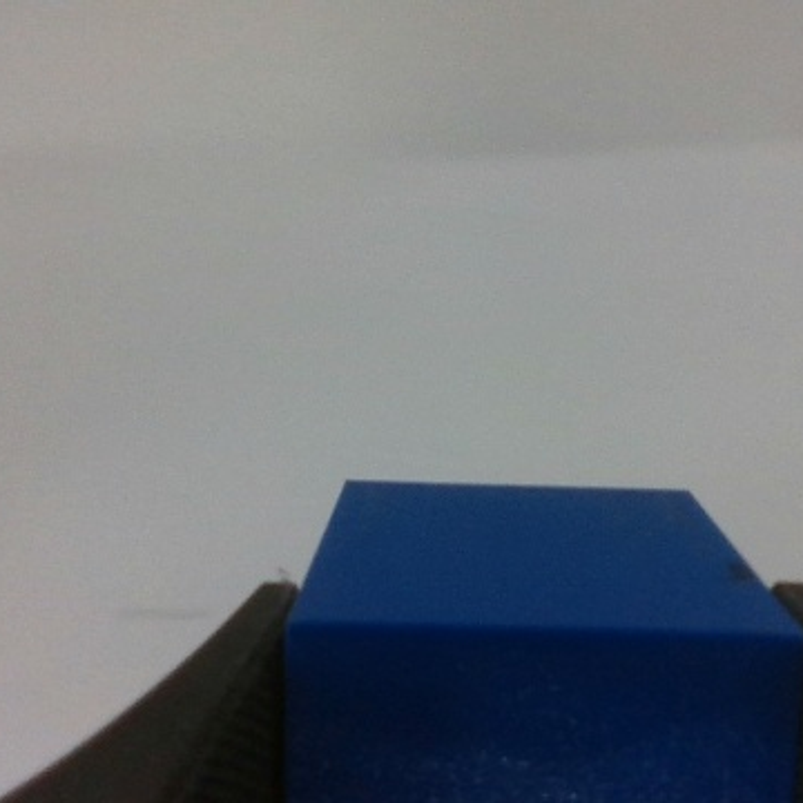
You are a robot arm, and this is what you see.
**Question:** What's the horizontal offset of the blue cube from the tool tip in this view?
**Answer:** 0.2 centimetres to the right

